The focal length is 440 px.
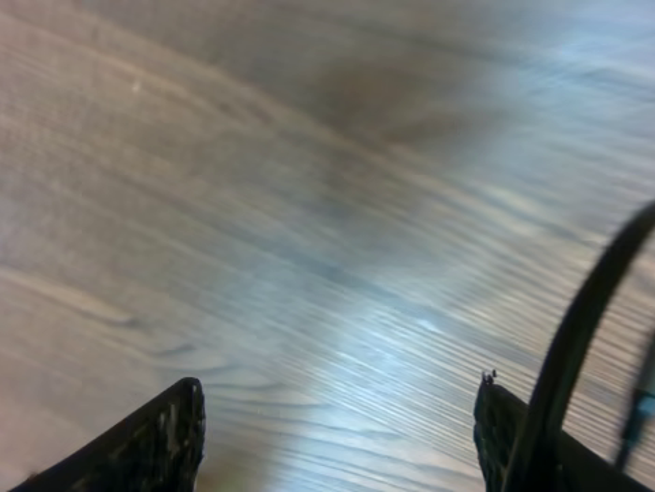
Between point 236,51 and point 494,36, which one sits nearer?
point 494,36

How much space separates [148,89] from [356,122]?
4.20 inches

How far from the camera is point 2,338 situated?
0.318m

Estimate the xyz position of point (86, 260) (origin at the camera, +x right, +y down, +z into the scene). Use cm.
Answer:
(-14.6, 0.9, 27.5)

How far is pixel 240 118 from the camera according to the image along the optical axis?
0.219 meters

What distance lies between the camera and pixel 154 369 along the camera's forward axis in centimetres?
29.7

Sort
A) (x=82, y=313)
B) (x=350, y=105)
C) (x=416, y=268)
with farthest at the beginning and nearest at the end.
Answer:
1. (x=82, y=313)
2. (x=416, y=268)
3. (x=350, y=105)

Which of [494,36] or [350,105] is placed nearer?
[494,36]

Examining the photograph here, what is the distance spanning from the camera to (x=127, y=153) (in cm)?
24.1

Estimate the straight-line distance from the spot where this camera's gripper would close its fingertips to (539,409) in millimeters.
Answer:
41

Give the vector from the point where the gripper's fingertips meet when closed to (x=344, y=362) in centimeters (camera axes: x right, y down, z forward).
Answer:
(0.7, 3.5, 16.7)

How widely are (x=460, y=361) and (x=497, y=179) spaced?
0.341ft

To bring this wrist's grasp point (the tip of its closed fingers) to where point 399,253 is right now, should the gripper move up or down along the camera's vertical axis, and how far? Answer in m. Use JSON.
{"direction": "up", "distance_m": 0.030}

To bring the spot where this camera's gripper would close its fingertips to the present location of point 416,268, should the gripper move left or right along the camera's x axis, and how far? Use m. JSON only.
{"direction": "right", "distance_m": 0.044}

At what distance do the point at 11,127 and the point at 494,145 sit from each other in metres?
0.257

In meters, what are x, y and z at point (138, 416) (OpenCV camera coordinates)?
(-0.032, 0.029, 0.075)

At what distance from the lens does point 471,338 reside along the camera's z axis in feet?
0.779

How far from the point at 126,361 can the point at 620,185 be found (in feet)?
1.000

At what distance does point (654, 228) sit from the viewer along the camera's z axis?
0.196m

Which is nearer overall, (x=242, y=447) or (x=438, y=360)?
(x=438, y=360)

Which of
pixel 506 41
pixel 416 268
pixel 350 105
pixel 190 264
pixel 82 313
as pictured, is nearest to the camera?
pixel 506 41

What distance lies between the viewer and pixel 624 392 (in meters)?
0.231

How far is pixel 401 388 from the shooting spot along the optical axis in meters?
0.260

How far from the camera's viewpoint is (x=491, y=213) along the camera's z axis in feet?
0.688

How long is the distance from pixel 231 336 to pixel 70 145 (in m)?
0.140

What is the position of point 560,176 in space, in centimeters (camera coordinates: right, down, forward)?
(10.6, -3.1, 19.6)

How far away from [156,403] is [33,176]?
236 mm
